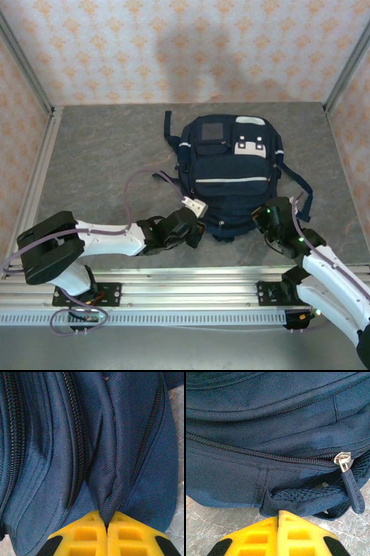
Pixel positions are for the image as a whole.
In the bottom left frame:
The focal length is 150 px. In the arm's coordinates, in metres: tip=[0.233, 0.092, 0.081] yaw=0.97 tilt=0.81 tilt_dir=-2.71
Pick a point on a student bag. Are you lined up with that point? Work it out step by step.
Student bag: at (109, 487)
Spot straight below the gripper: (124, 511)
Offset right in the image ≈ 0.009 m, ignoring height (the point only appears left of the landing spot because of the viewpoint)
Offset up in the image ≈ 0.024 m
Image right, in the arm's axes = (cos(yaw), sin(yaw)) = (cos(0.97), sin(0.97)) = (0.565, 0.825)
Image up, in the arm's axes = (-sin(yaw), cos(yaw)) = (-0.825, 0.565)
Move = offset right × image right + offset up × image up = 0.009 × (0.565, 0.825) + 0.024 × (-0.825, 0.565) = (-0.015, 0.021) m
New position = tip + move = (0.233, 0.092) + (-0.015, 0.021) = (0.218, 0.113) m
Distance to move = √((-0.015)² + 0.021²) = 0.026 m
Lined up (within 0.02 m)? 0.026 ≥ 0.02, so no
